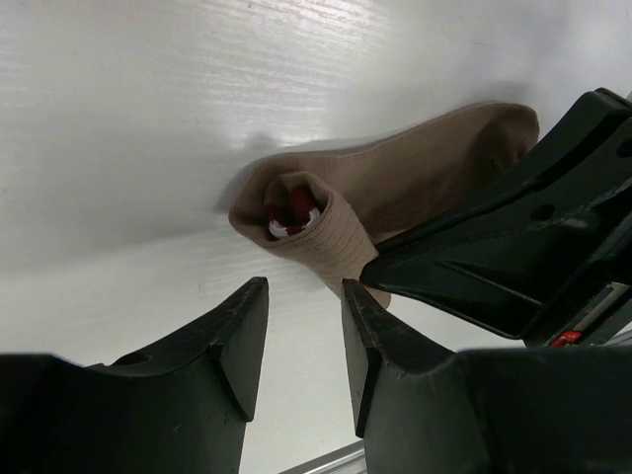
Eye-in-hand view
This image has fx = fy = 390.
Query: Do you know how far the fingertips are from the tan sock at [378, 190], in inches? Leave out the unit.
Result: 3.1
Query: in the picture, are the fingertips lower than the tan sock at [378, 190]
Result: yes
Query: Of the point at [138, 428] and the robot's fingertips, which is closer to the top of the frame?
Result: the robot's fingertips
